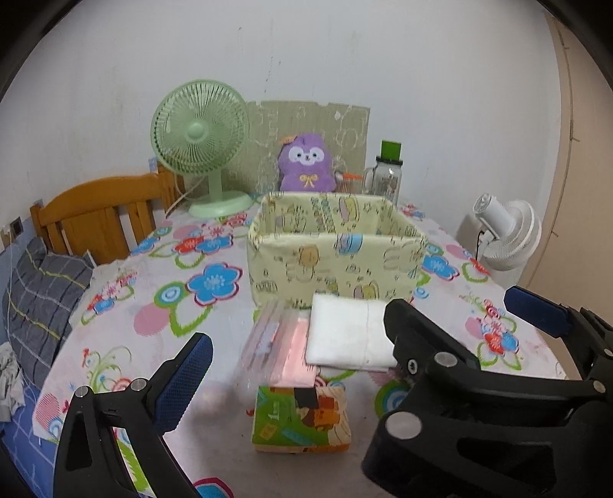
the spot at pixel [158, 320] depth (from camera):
10 inches
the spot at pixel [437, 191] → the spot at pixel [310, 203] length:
24 inches
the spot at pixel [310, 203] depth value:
14 inches
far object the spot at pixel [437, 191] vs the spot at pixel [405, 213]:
the spot at pixel [437, 191]
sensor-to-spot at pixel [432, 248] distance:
17 inches
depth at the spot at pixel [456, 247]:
17 inches
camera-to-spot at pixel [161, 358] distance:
8 inches
